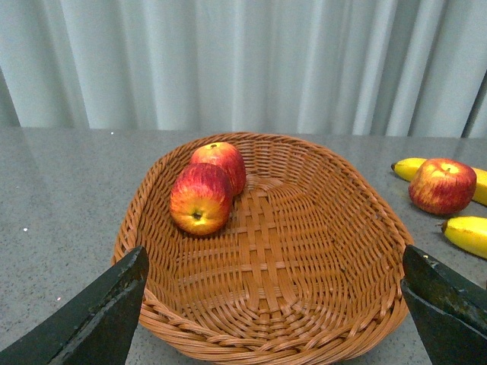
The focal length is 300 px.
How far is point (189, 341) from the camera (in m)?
0.161
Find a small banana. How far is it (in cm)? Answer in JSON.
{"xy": [466, 232], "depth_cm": 32.8}
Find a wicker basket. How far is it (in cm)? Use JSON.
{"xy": [294, 284], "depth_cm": 26.9}
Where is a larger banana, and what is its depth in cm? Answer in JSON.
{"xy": [405, 167], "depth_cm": 46.4}
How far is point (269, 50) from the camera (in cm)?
60.2
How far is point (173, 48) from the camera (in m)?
0.584
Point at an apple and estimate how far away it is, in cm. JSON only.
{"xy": [442, 185], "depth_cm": 36.9}
